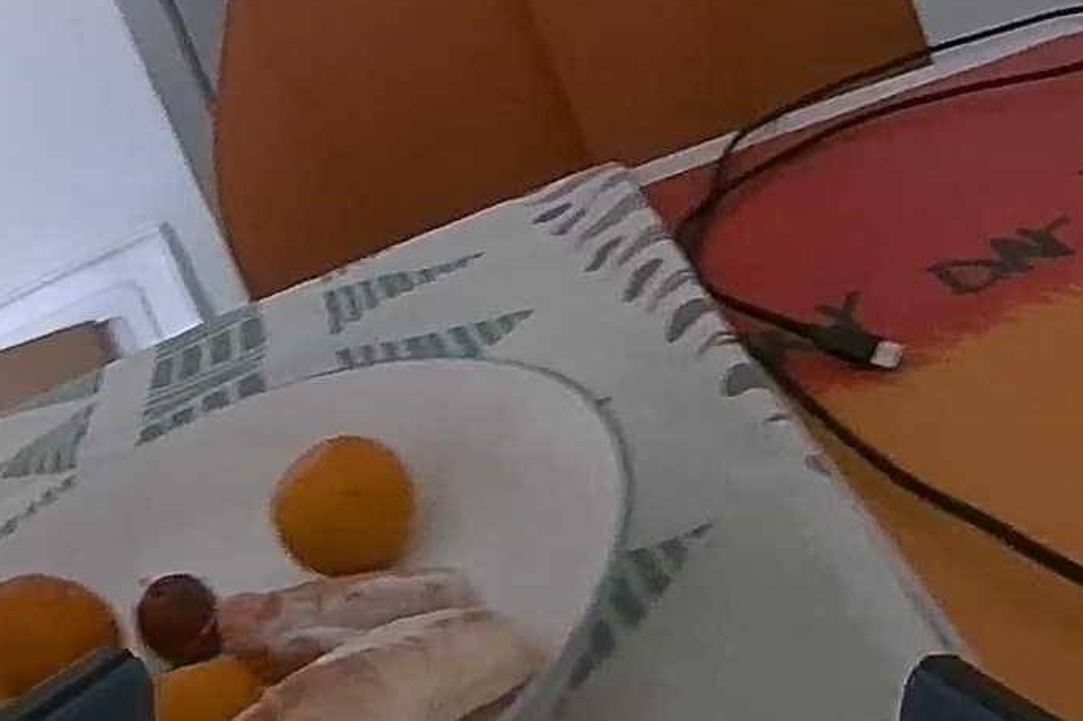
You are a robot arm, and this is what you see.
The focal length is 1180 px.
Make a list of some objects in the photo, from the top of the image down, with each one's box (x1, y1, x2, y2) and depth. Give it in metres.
- orange fruit: [269, 436, 416, 576], 0.294 m
- peeled pomelo segment: [217, 568, 480, 682], 0.265 m
- dark red fruit: [135, 575, 222, 666], 0.291 m

